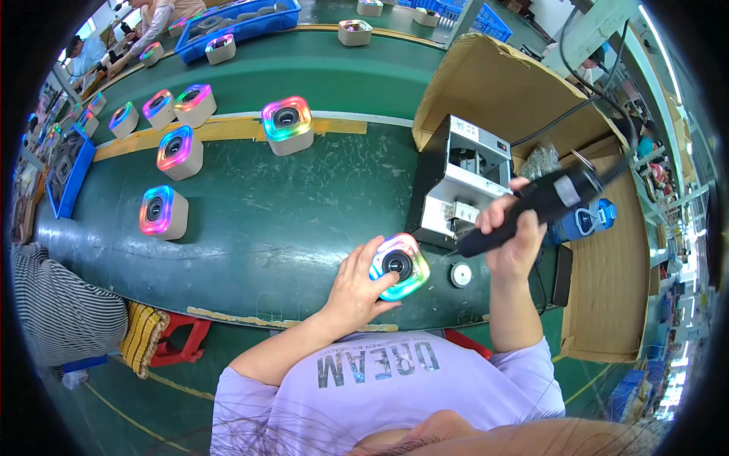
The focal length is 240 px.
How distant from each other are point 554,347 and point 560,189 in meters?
0.575

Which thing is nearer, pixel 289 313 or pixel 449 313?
pixel 289 313

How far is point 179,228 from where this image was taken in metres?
0.352

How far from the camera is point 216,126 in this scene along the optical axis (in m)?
0.409

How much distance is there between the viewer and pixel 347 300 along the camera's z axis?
12.34 inches

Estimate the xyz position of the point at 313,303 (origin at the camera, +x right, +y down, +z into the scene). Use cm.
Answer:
(-9.3, 11.6, 37.8)

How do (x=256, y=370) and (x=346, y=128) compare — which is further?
(x=346, y=128)

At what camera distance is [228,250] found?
368 mm

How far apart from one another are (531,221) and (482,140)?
0.210 m

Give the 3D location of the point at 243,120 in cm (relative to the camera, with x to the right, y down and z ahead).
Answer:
(-27.8, -25.3, 42.2)

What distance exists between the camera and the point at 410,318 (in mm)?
398

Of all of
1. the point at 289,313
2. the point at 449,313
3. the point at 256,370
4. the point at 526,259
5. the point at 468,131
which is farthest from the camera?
the point at 449,313

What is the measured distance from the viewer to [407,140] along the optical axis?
467 mm

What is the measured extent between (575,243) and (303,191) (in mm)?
749

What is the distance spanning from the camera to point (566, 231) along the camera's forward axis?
39.1 cm

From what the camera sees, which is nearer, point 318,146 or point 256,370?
point 256,370

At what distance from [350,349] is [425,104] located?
407mm

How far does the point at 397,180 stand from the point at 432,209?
0.398ft

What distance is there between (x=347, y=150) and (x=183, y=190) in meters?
0.363

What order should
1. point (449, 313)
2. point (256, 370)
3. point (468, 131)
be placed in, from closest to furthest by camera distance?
point (256, 370), point (468, 131), point (449, 313)

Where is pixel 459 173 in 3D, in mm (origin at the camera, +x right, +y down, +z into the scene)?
(127, -85, 302)

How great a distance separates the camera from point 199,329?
779 millimetres

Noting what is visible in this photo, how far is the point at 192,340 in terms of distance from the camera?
74.9 cm
